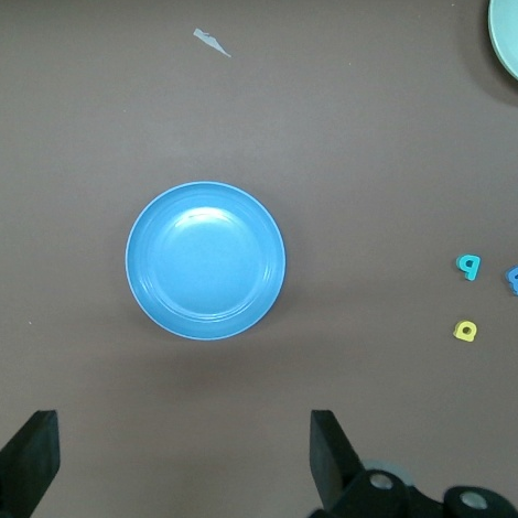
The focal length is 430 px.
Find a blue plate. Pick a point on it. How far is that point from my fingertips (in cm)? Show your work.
Where the fingertips would meet: at (186, 419), depth ≈ 16.4 cm
Blue plate: at (205, 252), depth ≈ 54.9 cm
Forward = object depth - fingertip depth = 54.9 - 16.4 = 38.5 cm
Right of the fingertips ≈ 0.1 cm
Down from the fingertips ≈ -6.9 cm
Total distance = sqrt(forward^2 + right^2 + down^2) = sqrt(38.5^2 + 0.1^2 + (-6.9)^2) = 39.1 cm
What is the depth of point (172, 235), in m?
0.547
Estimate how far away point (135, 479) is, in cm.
58.9
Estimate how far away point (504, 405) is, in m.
0.562
